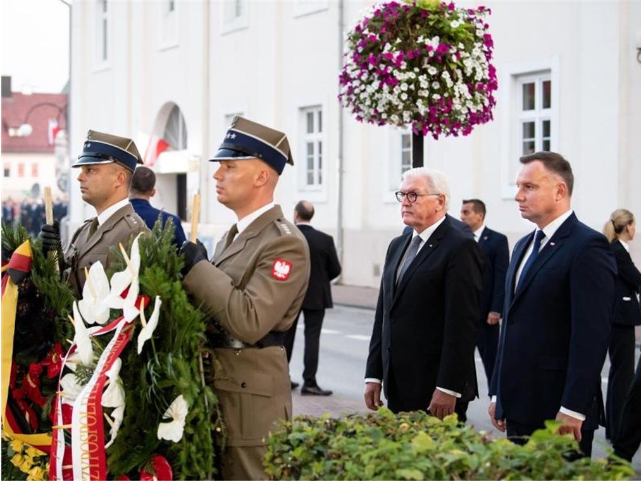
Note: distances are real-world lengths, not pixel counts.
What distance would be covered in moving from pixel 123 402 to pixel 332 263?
7621mm

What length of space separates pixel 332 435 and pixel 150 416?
911 mm

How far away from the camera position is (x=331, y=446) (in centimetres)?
281

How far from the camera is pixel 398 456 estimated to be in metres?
2.63

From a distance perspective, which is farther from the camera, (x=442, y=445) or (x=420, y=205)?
(x=420, y=205)

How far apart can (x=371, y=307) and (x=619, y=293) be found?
36.3 feet

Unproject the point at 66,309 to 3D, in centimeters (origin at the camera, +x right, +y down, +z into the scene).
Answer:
(-96, 26, 446)

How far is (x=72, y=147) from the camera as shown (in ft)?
118

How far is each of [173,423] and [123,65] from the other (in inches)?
1198

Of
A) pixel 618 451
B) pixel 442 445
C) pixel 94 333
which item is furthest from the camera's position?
pixel 618 451

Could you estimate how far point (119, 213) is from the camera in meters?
5.55

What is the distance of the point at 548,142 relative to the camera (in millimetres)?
18853

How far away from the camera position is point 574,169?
17758 millimetres

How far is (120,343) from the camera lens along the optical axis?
3677 mm

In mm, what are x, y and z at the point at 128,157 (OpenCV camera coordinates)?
(-924, -400, 5674)

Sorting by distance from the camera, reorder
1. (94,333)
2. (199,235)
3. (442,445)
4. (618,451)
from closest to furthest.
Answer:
(442,445) → (94,333) → (618,451) → (199,235)

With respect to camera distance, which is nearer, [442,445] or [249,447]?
[442,445]

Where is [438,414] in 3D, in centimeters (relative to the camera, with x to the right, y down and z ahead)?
(52, 77, 523)

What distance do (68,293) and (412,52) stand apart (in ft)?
15.1

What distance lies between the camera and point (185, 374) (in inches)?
141

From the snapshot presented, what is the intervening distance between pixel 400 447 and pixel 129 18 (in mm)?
31065

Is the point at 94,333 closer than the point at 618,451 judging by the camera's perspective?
Yes

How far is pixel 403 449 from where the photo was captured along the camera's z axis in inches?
106
